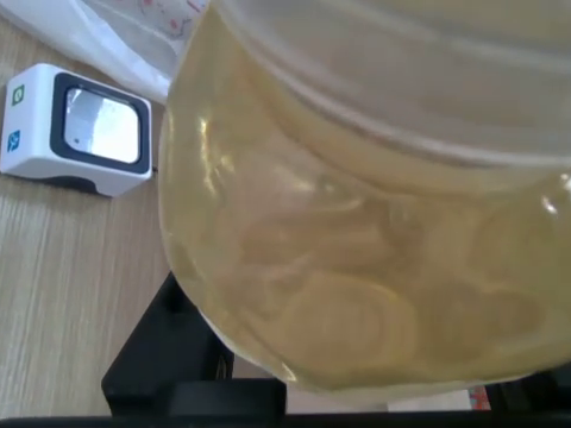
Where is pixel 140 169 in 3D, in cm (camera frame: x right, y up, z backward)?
(-14.0, 4.4, -38.7)

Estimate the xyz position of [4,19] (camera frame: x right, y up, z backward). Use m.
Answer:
(-0.260, 0.181, -0.373)

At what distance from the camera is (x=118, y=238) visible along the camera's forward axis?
1.364 ft

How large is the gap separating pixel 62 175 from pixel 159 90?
0.155m

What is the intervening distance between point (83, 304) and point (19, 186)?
0.119m

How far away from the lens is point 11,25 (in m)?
0.378

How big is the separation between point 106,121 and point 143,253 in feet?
0.482

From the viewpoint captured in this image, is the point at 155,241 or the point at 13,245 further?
the point at 155,241

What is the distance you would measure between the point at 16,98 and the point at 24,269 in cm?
14.3

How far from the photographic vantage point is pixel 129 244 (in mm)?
424

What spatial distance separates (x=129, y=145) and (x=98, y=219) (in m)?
0.084

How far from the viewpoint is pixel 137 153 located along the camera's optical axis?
386mm

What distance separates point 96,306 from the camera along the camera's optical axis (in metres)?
0.379

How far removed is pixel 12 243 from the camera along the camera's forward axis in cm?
33.3

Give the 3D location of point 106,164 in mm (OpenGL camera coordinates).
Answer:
(-162, 45, -362)

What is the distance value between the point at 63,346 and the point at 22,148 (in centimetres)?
17.0

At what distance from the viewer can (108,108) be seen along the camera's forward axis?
14.62 inches

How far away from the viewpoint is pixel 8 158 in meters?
0.330

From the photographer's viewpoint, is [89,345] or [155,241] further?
[155,241]

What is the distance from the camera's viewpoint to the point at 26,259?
0.340 meters
